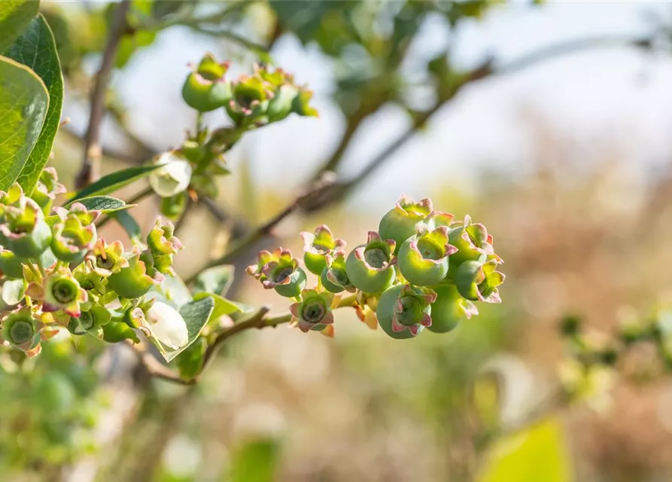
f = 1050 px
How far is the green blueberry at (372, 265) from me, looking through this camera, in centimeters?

20.0 centimeters

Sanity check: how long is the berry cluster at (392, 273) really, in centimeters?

4.7 centimeters

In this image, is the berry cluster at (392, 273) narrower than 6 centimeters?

yes

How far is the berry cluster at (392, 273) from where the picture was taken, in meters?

0.199 meters

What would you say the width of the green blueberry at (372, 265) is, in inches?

0.4 inches

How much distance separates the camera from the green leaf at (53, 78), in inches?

8.6 inches

